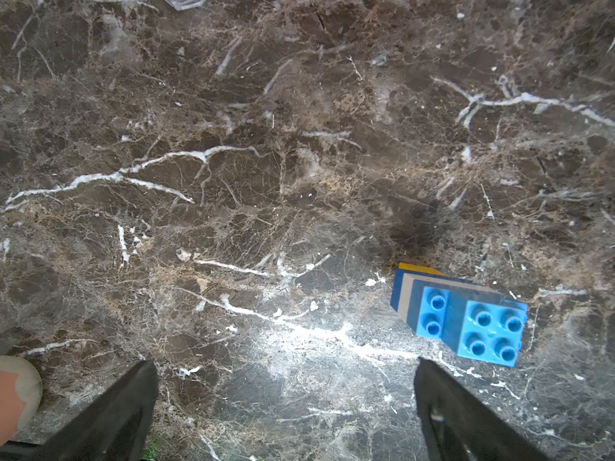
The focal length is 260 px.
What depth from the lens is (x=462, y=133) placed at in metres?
0.264

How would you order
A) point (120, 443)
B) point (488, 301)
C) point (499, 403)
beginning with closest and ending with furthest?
point (120, 443), point (488, 301), point (499, 403)

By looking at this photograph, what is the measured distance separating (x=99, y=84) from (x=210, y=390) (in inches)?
13.38

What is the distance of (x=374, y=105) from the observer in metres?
0.262

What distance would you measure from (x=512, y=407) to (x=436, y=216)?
199 millimetres

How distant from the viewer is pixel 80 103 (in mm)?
263

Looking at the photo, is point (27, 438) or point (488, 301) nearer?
point (488, 301)

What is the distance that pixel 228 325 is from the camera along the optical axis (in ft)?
0.910

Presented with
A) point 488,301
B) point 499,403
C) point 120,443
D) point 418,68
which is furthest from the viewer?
point 499,403

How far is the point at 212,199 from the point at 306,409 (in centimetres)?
23.7

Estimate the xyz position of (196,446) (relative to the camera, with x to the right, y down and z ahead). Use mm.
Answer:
(-130, 235, 288)

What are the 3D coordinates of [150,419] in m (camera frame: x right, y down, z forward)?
(-0.056, 0.063, 0.087)

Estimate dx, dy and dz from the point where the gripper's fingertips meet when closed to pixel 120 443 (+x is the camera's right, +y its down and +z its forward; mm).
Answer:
(-50, 11, -20)

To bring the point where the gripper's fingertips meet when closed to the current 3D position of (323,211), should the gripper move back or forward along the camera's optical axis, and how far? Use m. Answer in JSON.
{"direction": "forward", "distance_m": 0.174}

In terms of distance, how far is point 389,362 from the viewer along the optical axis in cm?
27.9

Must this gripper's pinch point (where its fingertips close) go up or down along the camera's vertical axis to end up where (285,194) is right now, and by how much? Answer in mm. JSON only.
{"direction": "up", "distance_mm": 85}

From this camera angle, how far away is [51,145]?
266 mm

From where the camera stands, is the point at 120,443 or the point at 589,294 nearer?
the point at 120,443

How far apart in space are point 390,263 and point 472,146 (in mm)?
131

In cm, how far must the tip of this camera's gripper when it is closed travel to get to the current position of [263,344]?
19.9

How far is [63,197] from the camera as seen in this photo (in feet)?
0.883

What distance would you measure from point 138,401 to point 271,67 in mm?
275

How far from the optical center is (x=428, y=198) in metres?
0.268

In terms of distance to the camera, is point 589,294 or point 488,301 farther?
point 589,294

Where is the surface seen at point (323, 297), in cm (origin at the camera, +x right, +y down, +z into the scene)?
(1.6, 6.6, 27.5)

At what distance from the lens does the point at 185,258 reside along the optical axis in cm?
27.3

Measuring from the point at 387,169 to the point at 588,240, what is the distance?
19.8 centimetres
